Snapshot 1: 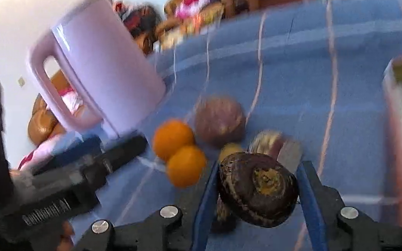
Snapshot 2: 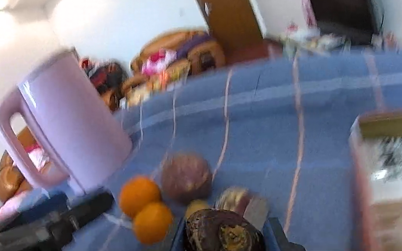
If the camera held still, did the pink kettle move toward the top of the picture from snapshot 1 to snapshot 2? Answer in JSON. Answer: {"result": "no"}
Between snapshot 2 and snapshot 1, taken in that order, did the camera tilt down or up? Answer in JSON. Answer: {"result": "down"}
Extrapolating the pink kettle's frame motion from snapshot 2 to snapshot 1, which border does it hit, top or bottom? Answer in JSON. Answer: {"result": "top"}
